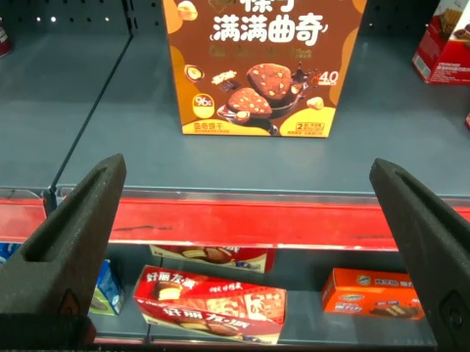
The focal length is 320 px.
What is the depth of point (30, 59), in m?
0.419
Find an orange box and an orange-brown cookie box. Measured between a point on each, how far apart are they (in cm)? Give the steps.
Orange box: at (362, 292), depth ~ 54.1 cm
Orange-brown cookie box: at (219, 307), depth ~ 50.6 cm
Difference in the image plane ~ 24.2 cm
Depth difference = 54.1 - 50.6 = 3.5 cm
Distance = sqrt(difference in the image plane**2 + depth difference**2) = sqrt(24.2**2 + 3.5**2) = 24.5 cm
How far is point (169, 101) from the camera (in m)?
0.346
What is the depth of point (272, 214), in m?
0.255
